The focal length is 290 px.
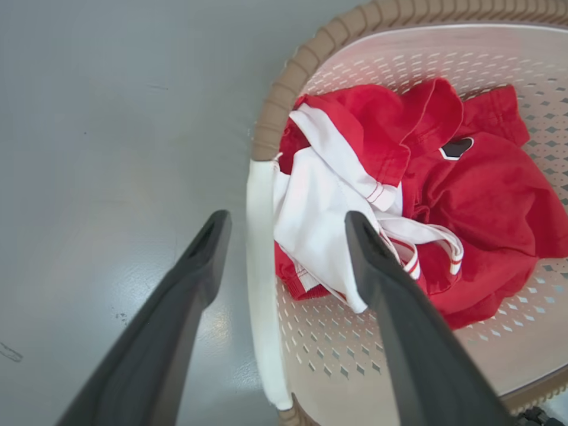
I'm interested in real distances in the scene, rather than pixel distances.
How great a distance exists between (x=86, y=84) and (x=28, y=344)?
0.712 feet

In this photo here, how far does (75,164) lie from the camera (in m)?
0.208

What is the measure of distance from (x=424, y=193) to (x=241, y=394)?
0.268m

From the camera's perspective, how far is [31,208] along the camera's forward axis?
0.206 meters

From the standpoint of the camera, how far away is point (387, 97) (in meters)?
0.187

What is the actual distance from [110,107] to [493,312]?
1.095 ft

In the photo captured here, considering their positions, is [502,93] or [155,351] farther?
[502,93]

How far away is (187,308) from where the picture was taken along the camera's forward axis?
73 mm

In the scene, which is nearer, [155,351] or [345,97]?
[155,351]

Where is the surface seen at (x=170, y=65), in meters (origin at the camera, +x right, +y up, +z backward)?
(-0.085, 0.111, -0.210)

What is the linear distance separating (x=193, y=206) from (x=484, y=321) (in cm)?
25.3

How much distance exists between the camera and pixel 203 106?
224 millimetres

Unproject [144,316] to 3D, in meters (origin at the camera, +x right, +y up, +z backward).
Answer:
(-0.033, -0.025, -0.068)

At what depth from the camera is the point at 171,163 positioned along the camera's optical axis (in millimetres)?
228

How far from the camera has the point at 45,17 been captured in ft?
0.589

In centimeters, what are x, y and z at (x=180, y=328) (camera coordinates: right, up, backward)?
(-2.5, -2.7, -6.9)

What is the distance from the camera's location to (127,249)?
235mm

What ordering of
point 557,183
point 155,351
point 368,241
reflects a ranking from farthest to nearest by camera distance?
point 557,183
point 368,241
point 155,351

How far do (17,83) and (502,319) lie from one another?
1.308 ft

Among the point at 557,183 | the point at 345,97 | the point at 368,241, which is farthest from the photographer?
the point at 557,183

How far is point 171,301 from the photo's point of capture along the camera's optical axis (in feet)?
0.237

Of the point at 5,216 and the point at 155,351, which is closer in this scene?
the point at 155,351

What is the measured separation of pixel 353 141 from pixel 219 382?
0.873 ft
